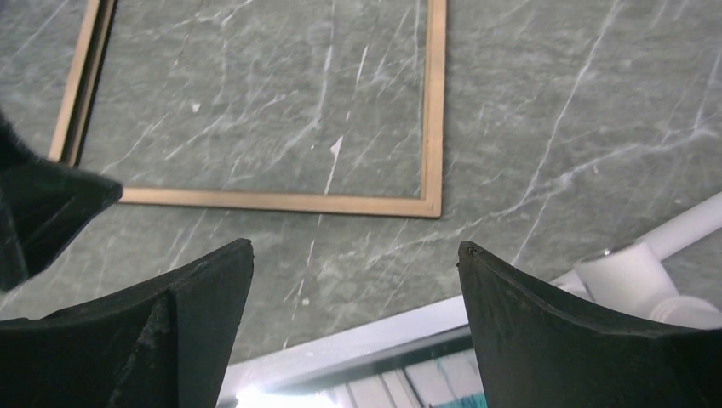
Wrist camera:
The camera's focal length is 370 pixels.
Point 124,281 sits 39.3cm from the camera.
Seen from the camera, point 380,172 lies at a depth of 38.6cm.
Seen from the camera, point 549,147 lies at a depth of 37.1cm.
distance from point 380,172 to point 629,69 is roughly 28.0cm
